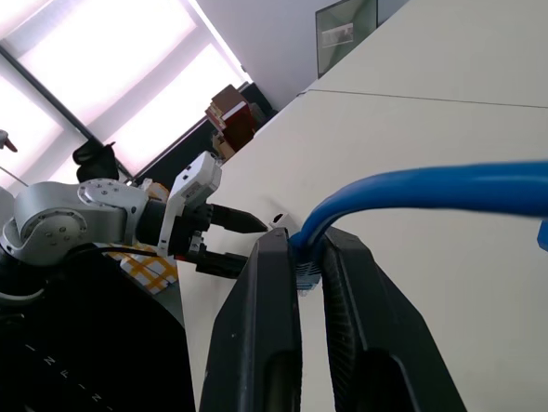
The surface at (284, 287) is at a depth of 6.8 cm.
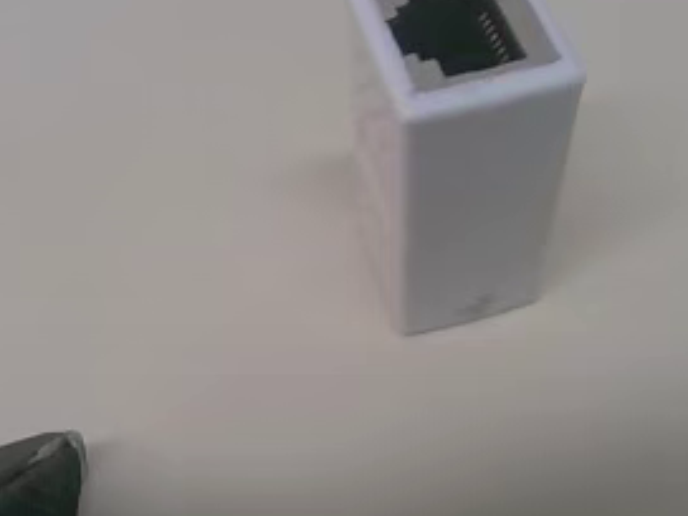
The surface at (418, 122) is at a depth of 8.5 cm.
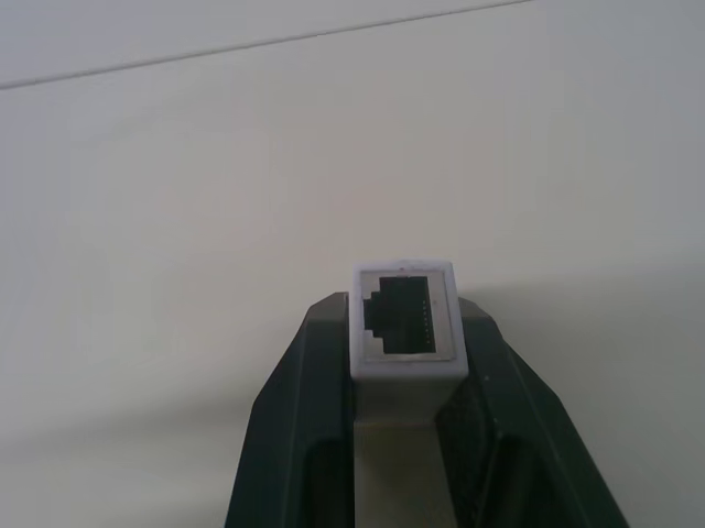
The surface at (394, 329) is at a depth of 6.9 cm.
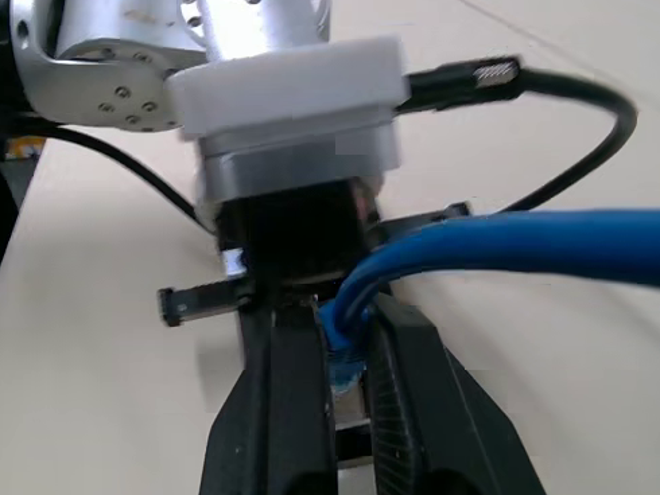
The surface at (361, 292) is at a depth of 8.1 cm.
